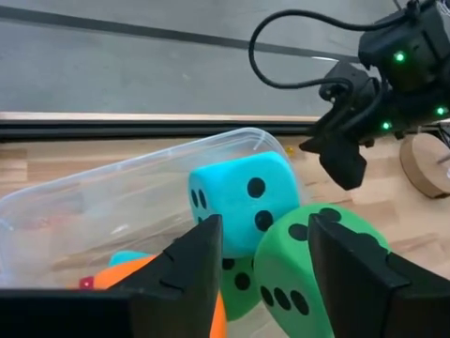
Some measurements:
I need to know whether the bright green die at <285, 276> is less than 20 cm from the hand's fingertips. Return JSON.
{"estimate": true}
